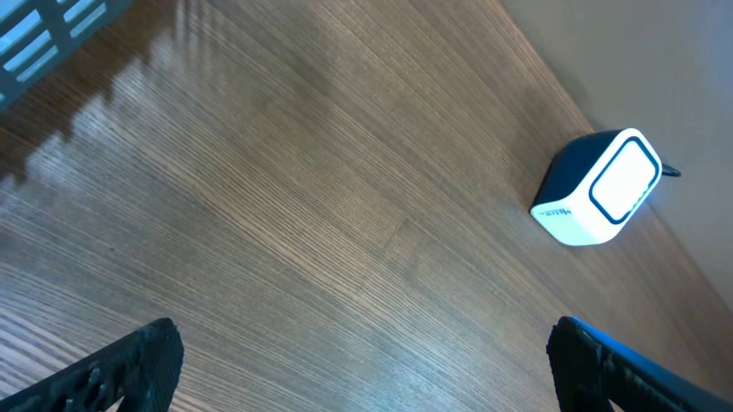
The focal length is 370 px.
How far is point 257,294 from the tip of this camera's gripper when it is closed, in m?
0.222

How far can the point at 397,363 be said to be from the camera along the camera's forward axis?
0.352m

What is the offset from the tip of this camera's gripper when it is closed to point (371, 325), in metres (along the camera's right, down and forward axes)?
(0.004, 0.075, 0.246)

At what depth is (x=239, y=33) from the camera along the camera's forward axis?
29.8cm

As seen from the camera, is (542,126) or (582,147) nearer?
(582,147)

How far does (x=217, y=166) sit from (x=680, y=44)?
0.462 metres

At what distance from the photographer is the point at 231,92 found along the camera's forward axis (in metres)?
0.294

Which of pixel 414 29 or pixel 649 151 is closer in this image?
pixel 414 29

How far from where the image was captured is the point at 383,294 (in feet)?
1.141

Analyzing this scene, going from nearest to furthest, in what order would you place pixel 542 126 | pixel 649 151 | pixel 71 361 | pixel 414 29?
pixel 71 361, pixel 414 29, pixel 649 151, pixel 542 126

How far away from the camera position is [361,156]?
1.127 feet

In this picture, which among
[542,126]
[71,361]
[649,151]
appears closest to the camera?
[71,361]

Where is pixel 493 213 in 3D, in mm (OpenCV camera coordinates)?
(140, 7, 415)

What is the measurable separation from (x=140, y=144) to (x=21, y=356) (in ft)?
0.499

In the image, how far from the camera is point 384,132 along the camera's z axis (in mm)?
355

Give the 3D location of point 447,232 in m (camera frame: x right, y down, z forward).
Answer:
(0.082, 0.027, 0.384)

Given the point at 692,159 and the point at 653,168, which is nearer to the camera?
the point at 653,168

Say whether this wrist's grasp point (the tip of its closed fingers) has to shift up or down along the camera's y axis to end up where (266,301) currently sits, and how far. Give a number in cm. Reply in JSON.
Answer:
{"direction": "down", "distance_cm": 4.2}

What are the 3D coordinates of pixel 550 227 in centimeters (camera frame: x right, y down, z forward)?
(21.8, 2.4, 44.2)

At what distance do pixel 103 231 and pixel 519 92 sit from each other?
0.436m

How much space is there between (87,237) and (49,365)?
84 mm

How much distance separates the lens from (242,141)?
0.296 meters

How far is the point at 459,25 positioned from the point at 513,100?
0.350ft

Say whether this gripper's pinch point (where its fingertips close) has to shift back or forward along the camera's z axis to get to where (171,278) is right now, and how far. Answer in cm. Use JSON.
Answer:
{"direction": "forward", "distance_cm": 17.4}

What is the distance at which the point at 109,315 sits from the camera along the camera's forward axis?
0.825ft

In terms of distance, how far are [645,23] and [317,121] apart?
350mm

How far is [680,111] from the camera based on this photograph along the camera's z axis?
0.431 metres
